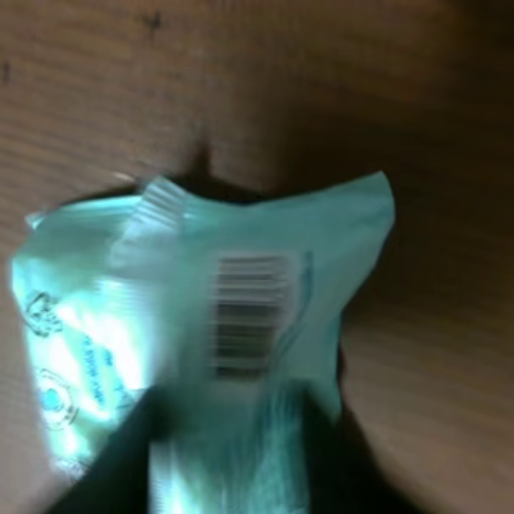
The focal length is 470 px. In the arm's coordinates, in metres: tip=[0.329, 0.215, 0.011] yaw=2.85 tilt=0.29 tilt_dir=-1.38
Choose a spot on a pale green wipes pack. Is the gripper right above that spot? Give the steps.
Pale green wipes pack: pixel (182, 290)
Where the gripper would land: (213, 425)
Gap right in the image ≈ -0.005 m
Gap up in the image ≈ 0.029 m
Image right, in the arm's axes = (cos(yaw), sin(yaw)) = (cos(2.85), sin(2.85)) = (-0.958, 0.287)
Image up, in the arm's axes = (-sin(yaw), cos(yaw)) = (-0.287, -0.958)
Move = gap right · image right + gap up · image up = -0.005 · (-0.958, 0.287) + 0.029 · (-0.287, -0.958) = (-0.004, -0.029) m
Goal = tip + move = (0.329, 0.215) + (-0.004, -0.029) = (0.325, 0.186) m
Distance to move = √((-0.004)² + (-0.029)²) = 0.029 m
Lined up (within 0.02 m)? 0.029 ≥ 0.02, so no
